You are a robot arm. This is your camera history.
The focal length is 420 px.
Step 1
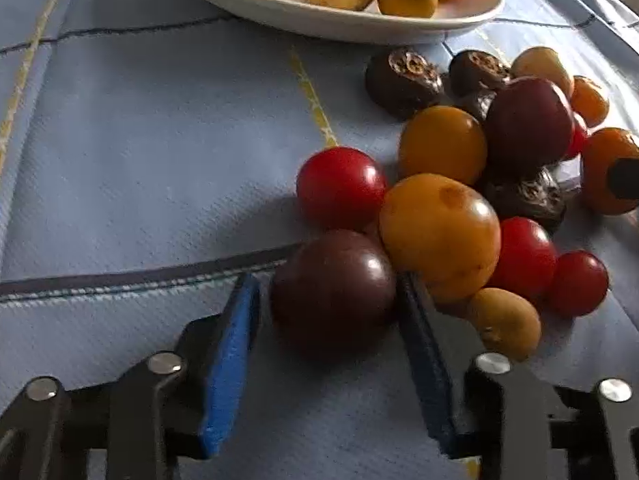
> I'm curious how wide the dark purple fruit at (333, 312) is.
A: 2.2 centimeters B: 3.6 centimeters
B
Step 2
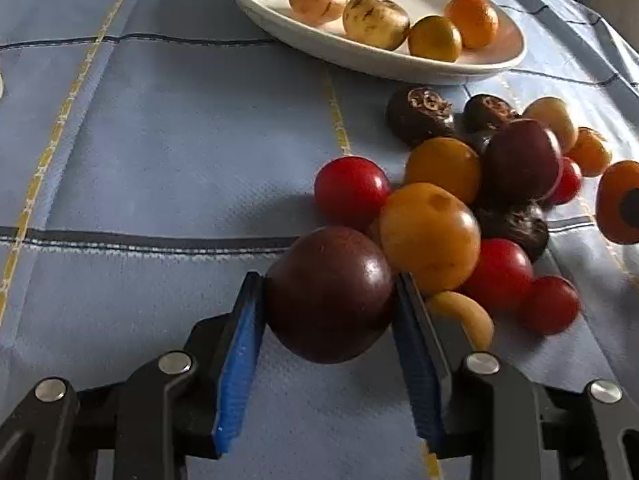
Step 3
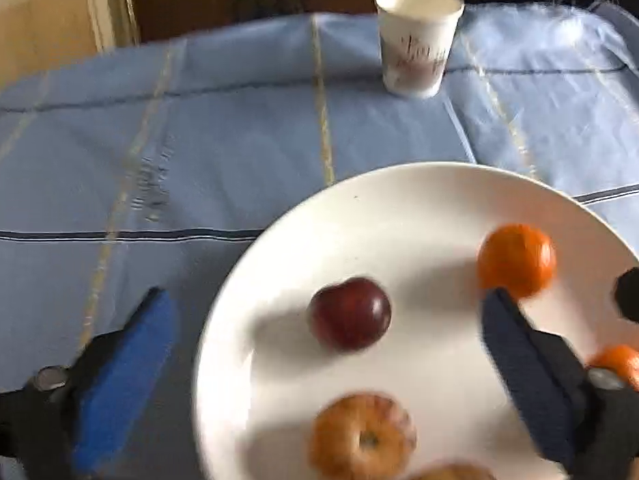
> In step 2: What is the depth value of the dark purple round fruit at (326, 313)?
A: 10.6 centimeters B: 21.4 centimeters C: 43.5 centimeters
A
